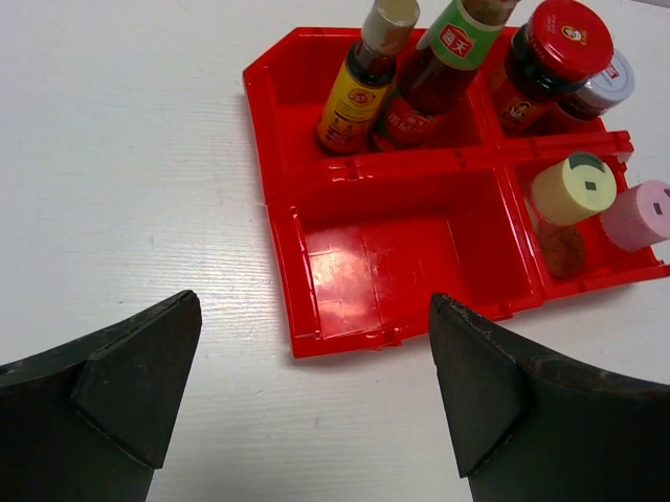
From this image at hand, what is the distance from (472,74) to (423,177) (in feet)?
0.244

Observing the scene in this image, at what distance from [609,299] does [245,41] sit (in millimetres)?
431

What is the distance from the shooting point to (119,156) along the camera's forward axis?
32.6 cm

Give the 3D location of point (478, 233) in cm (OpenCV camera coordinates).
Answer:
(12.5, -1.8, 33.8)

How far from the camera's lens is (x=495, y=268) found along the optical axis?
32.5 centimetres

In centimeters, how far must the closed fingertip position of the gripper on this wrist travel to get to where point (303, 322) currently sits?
14.1

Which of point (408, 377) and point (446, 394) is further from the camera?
point (408, 377)

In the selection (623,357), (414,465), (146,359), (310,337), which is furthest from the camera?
(623,357)

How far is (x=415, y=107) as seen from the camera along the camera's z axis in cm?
29.9

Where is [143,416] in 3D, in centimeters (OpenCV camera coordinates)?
(-4.7, 4.1, 10.4)

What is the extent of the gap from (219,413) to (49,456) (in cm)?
24.1

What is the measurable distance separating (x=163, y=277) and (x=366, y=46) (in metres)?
0.216

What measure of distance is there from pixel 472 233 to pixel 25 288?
1.126 feet

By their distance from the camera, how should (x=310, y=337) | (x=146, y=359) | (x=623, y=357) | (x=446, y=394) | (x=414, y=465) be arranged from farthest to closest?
(x=623, y=357) > (x=414, y=465) > (x=310, y=337) > (x=446, y=394) > (x=146, y=359)

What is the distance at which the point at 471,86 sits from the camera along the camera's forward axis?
32.8 centimetres

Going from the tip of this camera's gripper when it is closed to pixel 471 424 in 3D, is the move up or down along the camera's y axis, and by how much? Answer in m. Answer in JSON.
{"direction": "down", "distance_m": 0.026}

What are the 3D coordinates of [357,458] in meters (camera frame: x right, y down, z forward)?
(0.023, 0.154, 0.309)

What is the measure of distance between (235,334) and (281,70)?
0.212m

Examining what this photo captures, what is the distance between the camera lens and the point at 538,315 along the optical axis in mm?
378

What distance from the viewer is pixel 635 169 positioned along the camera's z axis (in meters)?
0.457

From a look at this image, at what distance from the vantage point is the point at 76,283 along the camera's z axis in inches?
11.63

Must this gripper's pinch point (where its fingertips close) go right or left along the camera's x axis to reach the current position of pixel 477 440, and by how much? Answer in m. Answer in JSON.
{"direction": "right", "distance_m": 0.042}

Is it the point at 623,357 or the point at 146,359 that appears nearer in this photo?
the point at 146,359

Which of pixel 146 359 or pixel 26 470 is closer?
pixel 26 470

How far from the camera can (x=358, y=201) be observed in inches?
12.38

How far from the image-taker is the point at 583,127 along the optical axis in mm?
377

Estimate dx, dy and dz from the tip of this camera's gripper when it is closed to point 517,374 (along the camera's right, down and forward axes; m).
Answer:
(0.042, 0.006, -0.070)
